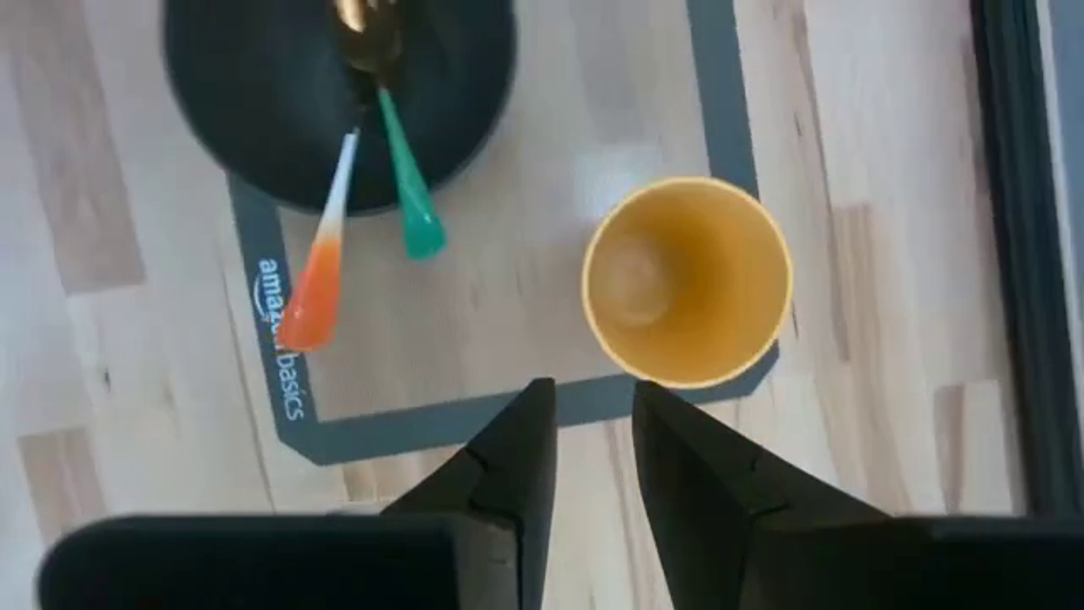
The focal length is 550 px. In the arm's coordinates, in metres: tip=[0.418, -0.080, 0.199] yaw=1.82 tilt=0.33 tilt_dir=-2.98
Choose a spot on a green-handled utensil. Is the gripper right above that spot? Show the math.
Green-handled utensil: at (403, 180)
Going straight down, the gripper lands at: (552, 331)
Offset right in the picture ≈ -0.066 m
Offset up in the picture ≈ 0.068 m
Picture right, in the arm's axes = (cos(yaw), sin(yaw)) = (cos(1.82), sin(1.82)) = (-0.247, 0.969)
Picture up, in the arm's axes = (-sin(yaw), cos(yaw)) = (-0.969, -0.247)
Move = offset right × picture right + offset up × picture up = -0.066 × (-0.247, 0.969) + 0.068 × (-0.969, -0.247) = (-0.050, -0.081) m
Target = tip + move = (0.418, -0.080) + (-0.050, -0.081) = (0.368, -0.161) m
Distance to move = √((-0.050)² + (-0.081)²) = 0.095 m
Lined up (within 0.02 m)? 0.095 ≥ 0.02, so no
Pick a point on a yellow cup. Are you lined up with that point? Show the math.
Yellow cup: at (688, 278)
Going straight down, the gripper lands at: (552, 331)
Offset right in the picture ≈ 0.073 m
Offset up in the picture ≈ 0.030 m
Picture right, in the arm's axes = (cos(yaw), sin(yaw)) = (cos(1.82), sin(1.82)) = (-0.247, 0.969)
Picture up, in the arm's axes = (-sin(yaw), cos(yaw)) = (-0.969, -0.247)
Move = offset right × picture right + offset up × picture up = 0.073 × (-0.247, 0.969) + 0.030 × (-0.969, -0.247) = (-0.047, 0.063) m
Target = tip + move = (0.418, -0.080) + (-0.047, 0.063) = (0.371, -0.017) m
Distance to move = √((-0.047)² + 0.063²) = 0.079 m
Lined up (within 0.02 m)? 0.079 ≥ 0.02, so no
